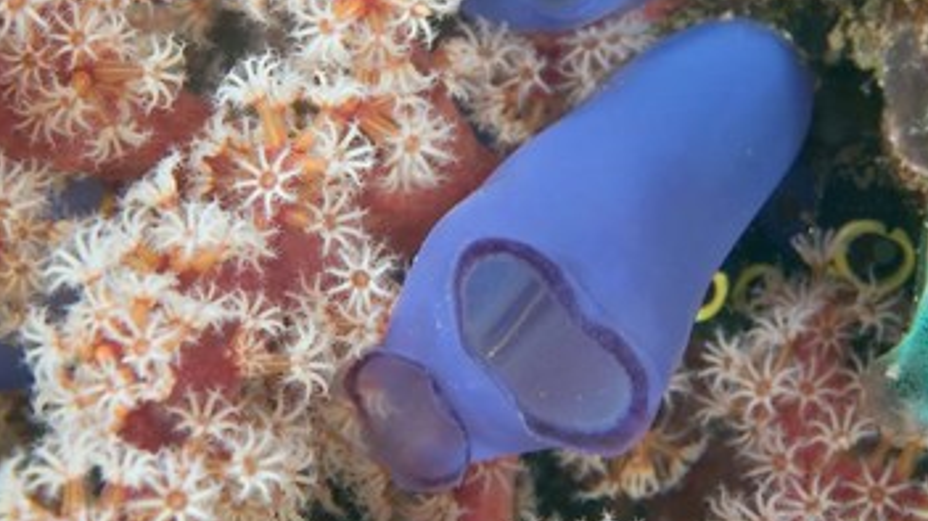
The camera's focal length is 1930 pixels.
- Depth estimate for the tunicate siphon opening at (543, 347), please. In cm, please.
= 12.8
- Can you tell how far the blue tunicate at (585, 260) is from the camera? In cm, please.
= 12.7
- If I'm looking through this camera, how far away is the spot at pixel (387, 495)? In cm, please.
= 13.5
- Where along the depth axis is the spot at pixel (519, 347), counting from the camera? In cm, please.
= 12.8
